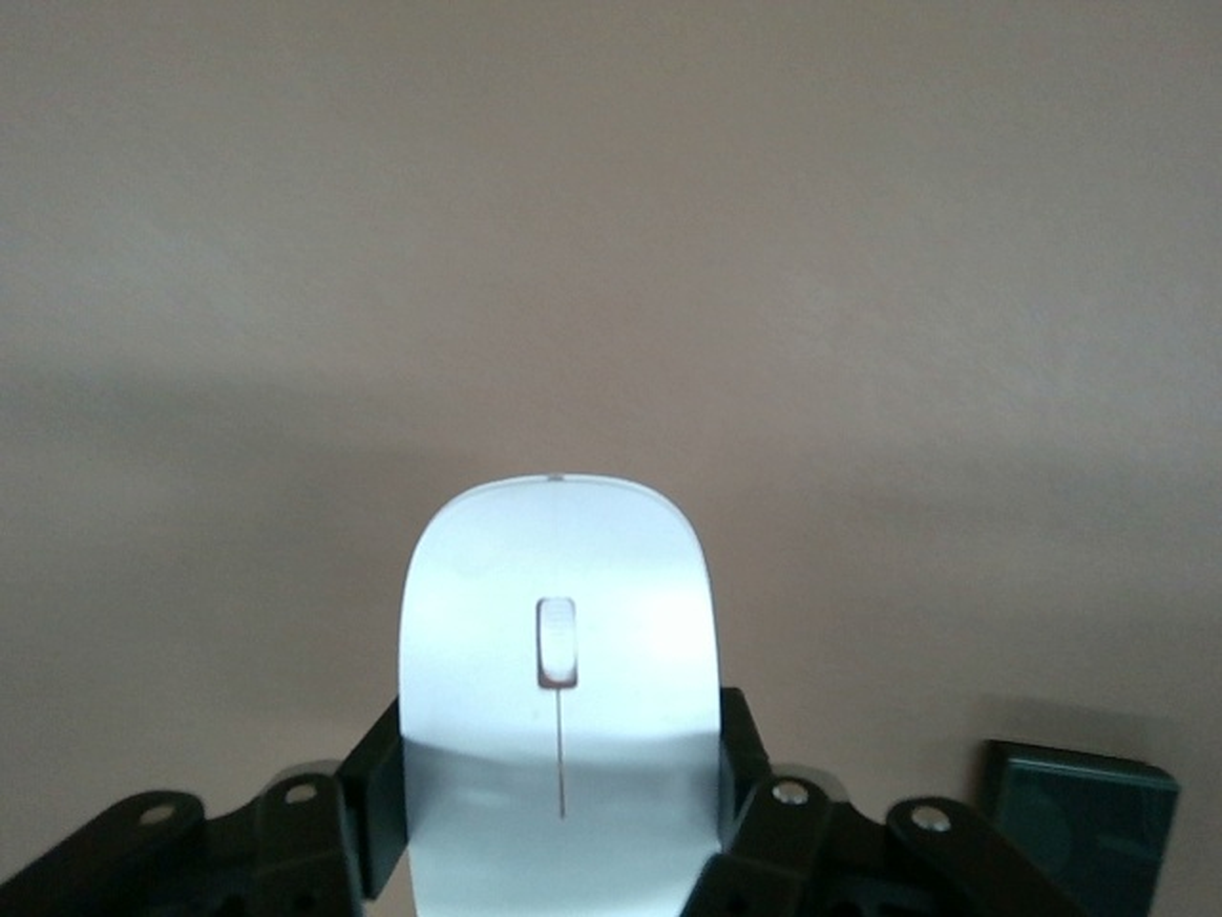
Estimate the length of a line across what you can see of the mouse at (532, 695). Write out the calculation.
True span ≈ 5.6 cm
Opposite edges: (400, 695), (718, 695)
Span in pixels = 718 - 400 = 318 px
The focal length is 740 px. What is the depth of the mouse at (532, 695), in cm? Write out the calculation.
Depth = focal length · true span / span in pixels = 740 · 5.6 / 318 = 13.0 cm
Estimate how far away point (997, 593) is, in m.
0.298
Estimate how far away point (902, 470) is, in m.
0.292
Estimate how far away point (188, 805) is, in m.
0.108
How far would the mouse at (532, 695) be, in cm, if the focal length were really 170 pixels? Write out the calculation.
Depth = focal length · true span / span in pixels = 170 · 5.6 / 318 = 3.0 cm
